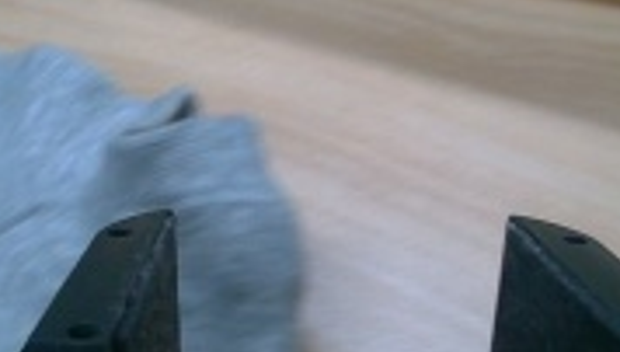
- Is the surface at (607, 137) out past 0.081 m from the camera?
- Yep.
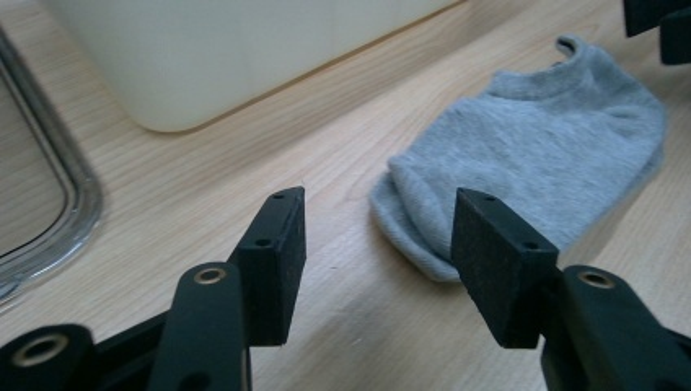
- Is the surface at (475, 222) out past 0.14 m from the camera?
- Nope.
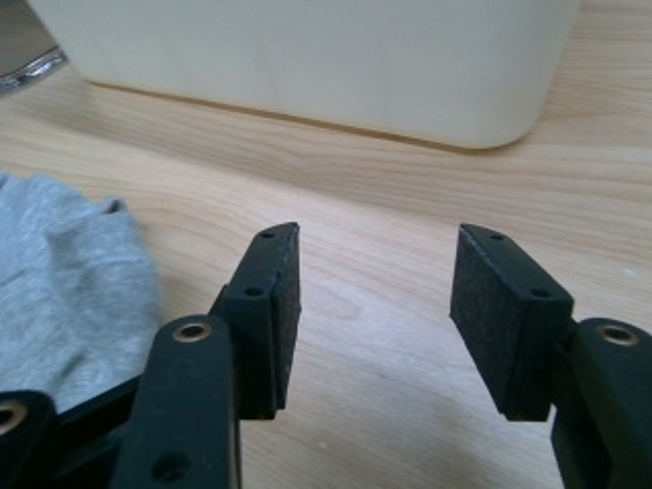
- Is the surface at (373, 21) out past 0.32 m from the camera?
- Nope.
